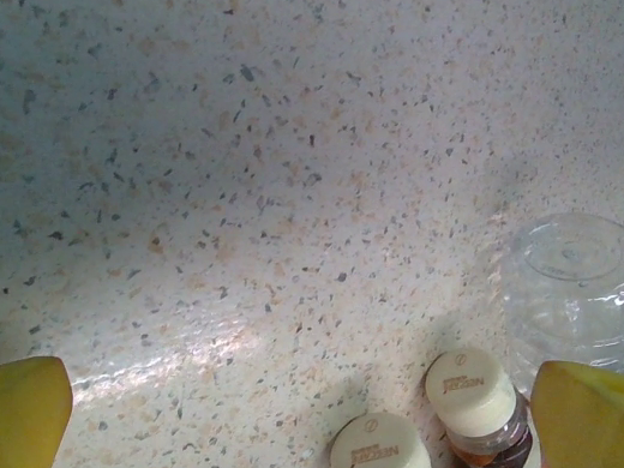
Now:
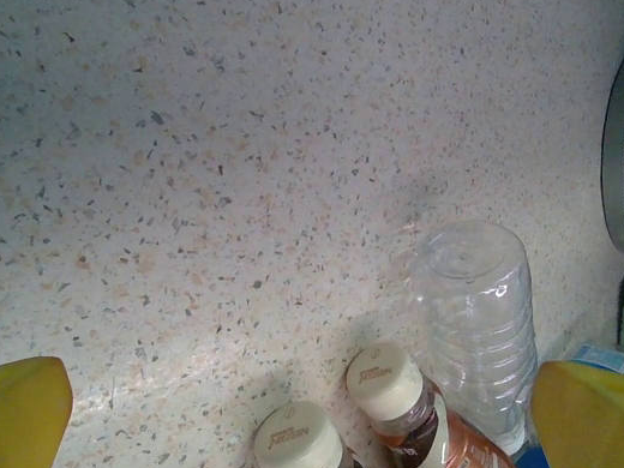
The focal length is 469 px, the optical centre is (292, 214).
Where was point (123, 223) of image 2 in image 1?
[202, 200]
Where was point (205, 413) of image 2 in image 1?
[279, 423]
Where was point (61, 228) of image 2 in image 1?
[134, 202]
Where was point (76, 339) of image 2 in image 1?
[144, 336]
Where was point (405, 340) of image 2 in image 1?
[482, 343]
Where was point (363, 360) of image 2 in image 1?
[444, 366]
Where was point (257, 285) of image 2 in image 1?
[342, 277]
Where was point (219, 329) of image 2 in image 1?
[299, 328]
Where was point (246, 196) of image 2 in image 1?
[337, 173]
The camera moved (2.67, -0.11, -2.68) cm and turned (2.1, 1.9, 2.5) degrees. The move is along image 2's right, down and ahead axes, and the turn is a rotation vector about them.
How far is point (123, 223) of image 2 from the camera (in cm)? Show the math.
In image 1: (202, 200)
Lens distortion: small
Without the rotation = (202, 200) rotated by (-2.1, -1.9, -2.5) degrees = (186, 221)
Shift in x = 186 − 123 = 63 px
Pixels from centre = 186 − 292 = -106 px
Depth = (focal length × move right − pixels from centre × move ahead) ÷ shift = (469 × 2.67 − (-106) × (-2.68)) ÷ 63 = (1252.23 − 284.08) ÷ 63 = 968.15 ÷ 63 = 15.4 cm
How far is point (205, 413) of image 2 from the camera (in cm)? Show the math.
In image 1: (279, 423)
Lens distortion: small
Without the rotation = (279, 423) rotated by (-2.1, -1.9, -2.5) degrees = (273, 445)
Shift in x = 273 − 205 = 68 px
Pixels from centre = 273 − 292 = -19 px
Depth = (focal length × move right − pixels from centre × move ahead) ÷ shift = (469 × 2.67 − (-19) × (-2.68)) ÷ 68 = (1252.23 − 50.92) ÷ 68 = 1201.31 ÷ 68 = 17.7 cm
